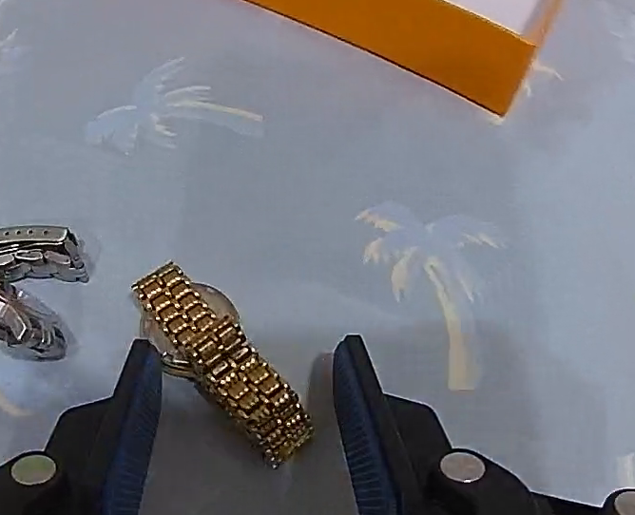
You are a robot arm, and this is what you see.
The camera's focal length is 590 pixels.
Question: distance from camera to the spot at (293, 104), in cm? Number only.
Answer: 17.7

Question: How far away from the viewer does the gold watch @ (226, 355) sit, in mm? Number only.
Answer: 120

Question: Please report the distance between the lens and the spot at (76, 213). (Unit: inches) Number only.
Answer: 5.8

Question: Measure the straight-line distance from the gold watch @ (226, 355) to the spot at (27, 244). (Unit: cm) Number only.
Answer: 5.6

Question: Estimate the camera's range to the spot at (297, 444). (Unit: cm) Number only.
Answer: 11.7

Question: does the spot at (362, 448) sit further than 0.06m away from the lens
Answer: yep

